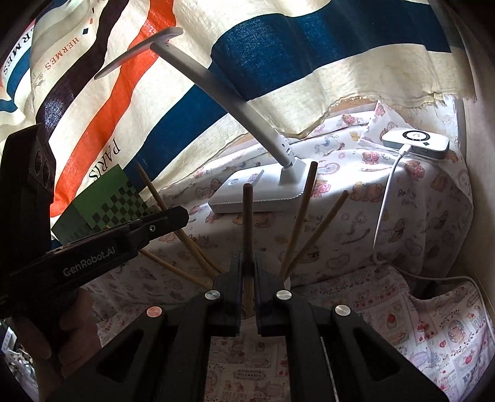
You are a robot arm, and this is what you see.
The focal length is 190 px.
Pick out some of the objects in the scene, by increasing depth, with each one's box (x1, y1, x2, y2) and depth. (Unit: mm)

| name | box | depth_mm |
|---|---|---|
| white desk lamp | [94, 27, 312, 213] | 190 |
| white electronic device | [209, 158, 312, 213] | 190 |
| green checkered box | [52, 165, 151, 244] | 256 |

